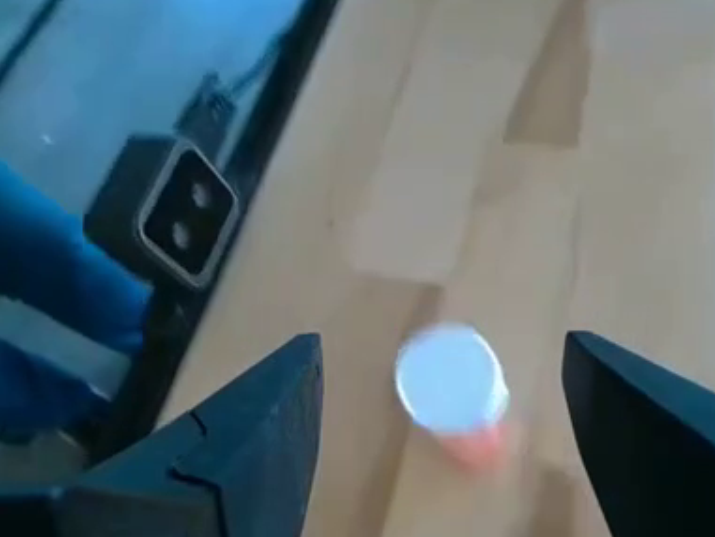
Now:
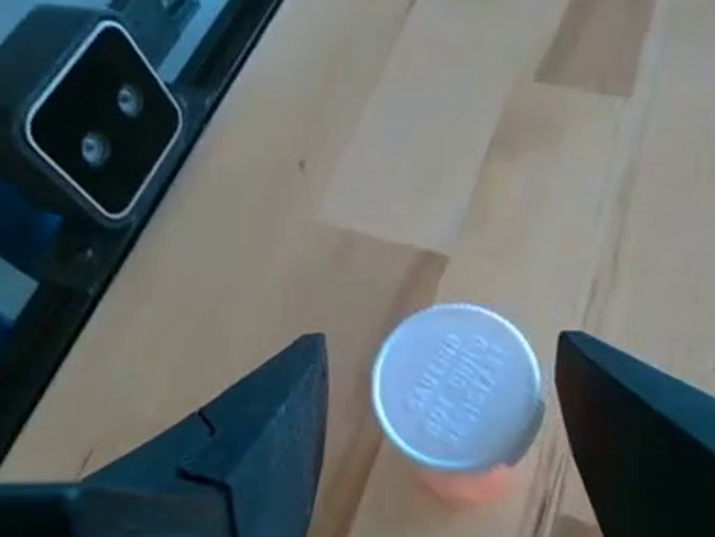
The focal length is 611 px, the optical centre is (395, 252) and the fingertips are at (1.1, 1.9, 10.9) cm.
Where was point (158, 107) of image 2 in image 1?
[219, 196]
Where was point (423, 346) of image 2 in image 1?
[428, 356]
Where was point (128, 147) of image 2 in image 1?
[201, 229]
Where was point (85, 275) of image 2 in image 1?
[178, 327]
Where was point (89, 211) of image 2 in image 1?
[180, 281]
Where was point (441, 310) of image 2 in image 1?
[440, 329]
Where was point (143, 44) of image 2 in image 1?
[206, 152]
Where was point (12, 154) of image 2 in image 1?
[131, 249]
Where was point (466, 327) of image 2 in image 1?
[455, 341]
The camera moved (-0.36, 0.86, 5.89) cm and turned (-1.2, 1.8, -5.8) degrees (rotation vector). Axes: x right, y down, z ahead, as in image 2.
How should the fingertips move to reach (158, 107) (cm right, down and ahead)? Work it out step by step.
In image 1: (219, 196)
Lens distortion: small
Without the rotation = (219, 196) rotated by (1.2, -1.8, 5.8) degrees = (205, 164)
Disparity in y = 164 - 107 = 57 px
Pixels from centre = 164 - 252 = -88 px
Depth = (focal length · move down - pixels from centre · move ahead) / disparity = (611 · 0.86 - (-88) · 5.89) / 57 = (525.46 - (-518.32)) / 57 = 1043.78 / 57 = 18.3 cm
Right of the camera = (x - centre x) · depth / focal length = (158 - 395) · 18.3 / 611 = -7.1 cm
Down from the camera = (y - centre y) · depth / focal length = (107 - 252) · 18.3 / 611 = -4.3 cm
Offset = (right, down, depth) - fingertips = (-7.1, -4.3, 18.3) - (1.1, 1.9, 10.9) = (-8.2, -6.2, 7.4) cm
Between the fingers? no
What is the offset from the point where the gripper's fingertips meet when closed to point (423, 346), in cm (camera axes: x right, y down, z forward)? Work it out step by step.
In image 1: (428, 356)
Lens distortion: small
Without the rotation = (428, 356) rotated by (1.2, -1.8, 5.8) degrees = (399, 345)
Disparity in x = 399 - 423 = -24 px
Pixels from centre = 399 - 395 = 4 px
Depth = (focal length · move right - pixels from centre · move ahead) / disparity = (611 · (-0.36) - 4 · 5.89) / (-24) = (-219.96 - 23.56) / (-24) = -243.52 / (-24) = 10.1 cm
Right of the camera = (x - centre x) · depth / focal length = (423 - 395) · 10.1 / 611 = 0.5 cm
Down from the camera = (y - centre y) · depth / focal length = (346 - 252) · 10.1 / 611 = 1.6 cm
Offset = (right, down, depth) - fingertips = (0.5, 1.6, 10.1) - (1.1, 1.9, 10.9) = (-0.6, -0.3, -0.8) cm
Between the fingers? yes
